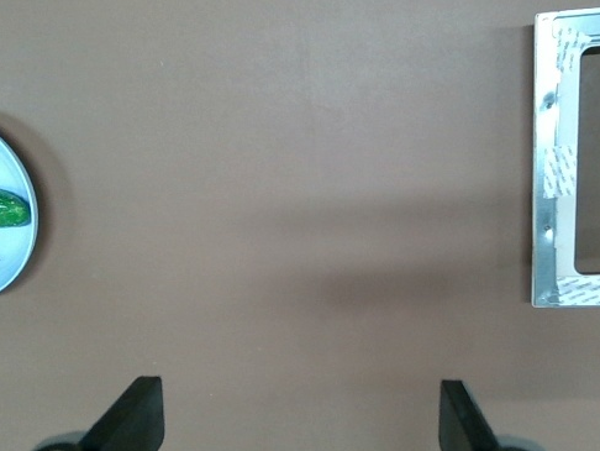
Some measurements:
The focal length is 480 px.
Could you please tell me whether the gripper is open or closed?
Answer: It is open.
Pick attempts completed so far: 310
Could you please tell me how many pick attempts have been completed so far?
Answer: 310 pick attempts.
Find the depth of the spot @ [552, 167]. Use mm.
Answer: 444 mm.
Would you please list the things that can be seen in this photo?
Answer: A light blue round dish with a shiny green item on it, a silvery metal frame with white printed strips, and two black gripper fingers are seen over a brown surface.
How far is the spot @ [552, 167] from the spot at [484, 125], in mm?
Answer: 81 mm.
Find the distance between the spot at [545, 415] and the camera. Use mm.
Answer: 537 mm.
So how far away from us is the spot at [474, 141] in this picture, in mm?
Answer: 485 mm.
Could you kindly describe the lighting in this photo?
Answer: Fairly even, with soft shadows.
